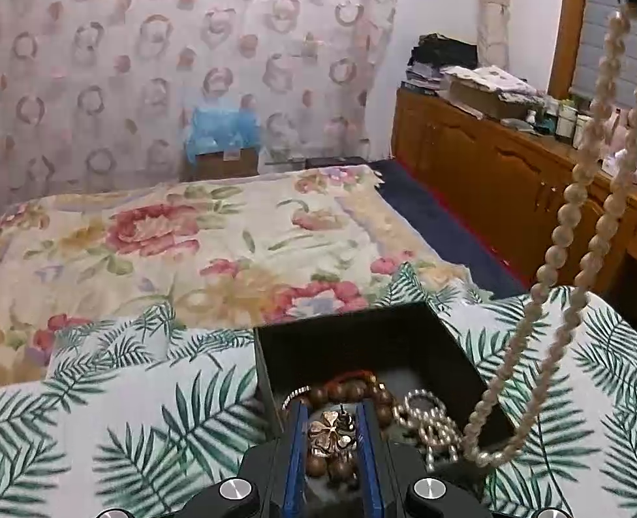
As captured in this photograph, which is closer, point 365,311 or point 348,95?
point 365,311

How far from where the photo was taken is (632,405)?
0.271 meters

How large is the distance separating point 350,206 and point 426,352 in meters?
0.979

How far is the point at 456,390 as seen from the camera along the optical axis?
0.250 meters

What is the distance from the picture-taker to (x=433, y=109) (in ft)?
6.305

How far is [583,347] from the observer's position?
33.4 centimetres

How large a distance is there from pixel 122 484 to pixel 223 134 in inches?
73.73

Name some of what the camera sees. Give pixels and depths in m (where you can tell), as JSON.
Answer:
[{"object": "palm-leaf cloth", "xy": [85, 441], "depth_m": 0.225}, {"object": "floral bed", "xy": [175, 239], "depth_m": 1.014}, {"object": "long pearl necklace", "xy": [561, 234]}, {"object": "small gold flower brooch", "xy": [331, 433]}, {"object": "black jewelry box", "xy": [371, 347], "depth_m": 0.288}]

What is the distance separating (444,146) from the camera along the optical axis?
1882mm

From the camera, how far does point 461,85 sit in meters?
1.688

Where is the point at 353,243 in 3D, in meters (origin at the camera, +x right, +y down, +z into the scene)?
(0.089, -0.041, 1.034)

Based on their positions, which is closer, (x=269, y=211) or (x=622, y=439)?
(x=622, y=439)

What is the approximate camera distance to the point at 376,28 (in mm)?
1896

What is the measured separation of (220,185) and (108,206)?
0.376 metres

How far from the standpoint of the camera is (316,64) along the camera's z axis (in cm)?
192.0

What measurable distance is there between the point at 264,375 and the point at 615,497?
27.7 cm

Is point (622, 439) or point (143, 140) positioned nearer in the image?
point (622, 439)

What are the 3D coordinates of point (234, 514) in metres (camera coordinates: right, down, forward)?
(-0.017, 0.049, 0.066)
